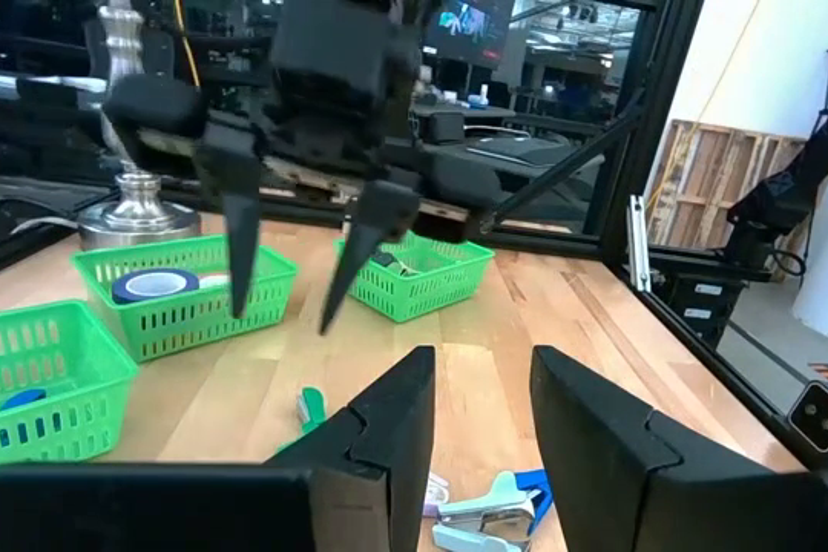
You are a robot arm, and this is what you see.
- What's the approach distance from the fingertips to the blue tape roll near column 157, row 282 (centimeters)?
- About 28.7 cm.
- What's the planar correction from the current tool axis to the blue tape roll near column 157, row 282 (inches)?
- 9.5 in to the left and 3.4 in down.
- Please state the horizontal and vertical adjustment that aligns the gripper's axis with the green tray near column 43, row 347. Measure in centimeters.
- 27.7 cm to the left and 10.1 cm down.
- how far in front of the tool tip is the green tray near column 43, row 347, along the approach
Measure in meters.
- About 0.201 m.
